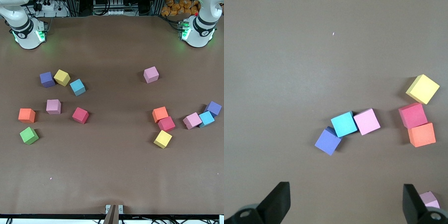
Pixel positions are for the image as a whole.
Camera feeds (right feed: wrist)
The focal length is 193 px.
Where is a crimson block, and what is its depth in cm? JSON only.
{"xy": [412, 115], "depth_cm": 55.5}
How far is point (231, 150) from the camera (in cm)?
64.5
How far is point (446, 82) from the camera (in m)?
0.598
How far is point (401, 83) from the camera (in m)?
0.603
